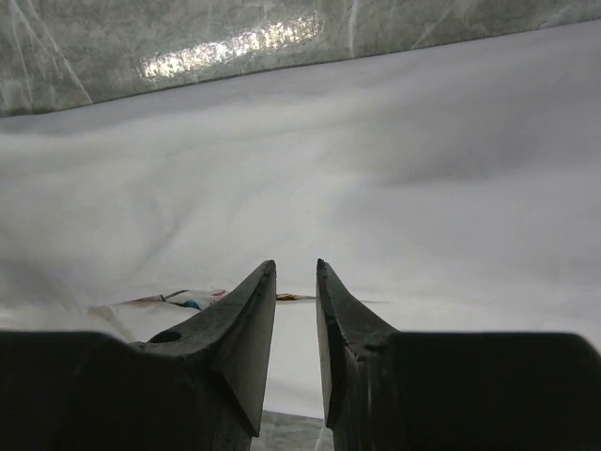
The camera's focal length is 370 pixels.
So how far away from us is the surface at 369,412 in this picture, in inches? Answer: Depth: 2.1 in.
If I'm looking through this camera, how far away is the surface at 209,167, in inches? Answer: Roughly 7.9 in.
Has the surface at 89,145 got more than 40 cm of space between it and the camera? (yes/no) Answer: no
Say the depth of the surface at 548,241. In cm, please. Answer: Roughly 17.7 cm from the viewpoint.
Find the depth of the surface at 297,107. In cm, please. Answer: Maybe 17.3 cm.
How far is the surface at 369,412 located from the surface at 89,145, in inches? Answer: I'd say 8.7 in.
